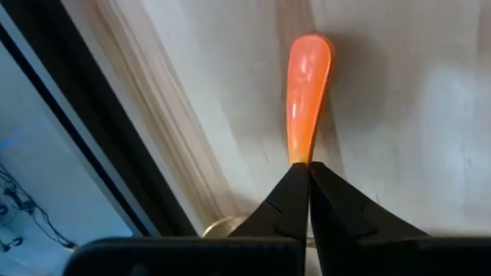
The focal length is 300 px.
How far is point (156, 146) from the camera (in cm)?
13.1
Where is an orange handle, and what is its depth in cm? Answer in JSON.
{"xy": [310, 57], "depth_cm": 8.5}
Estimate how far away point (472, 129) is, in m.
0.087
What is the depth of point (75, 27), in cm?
10.7
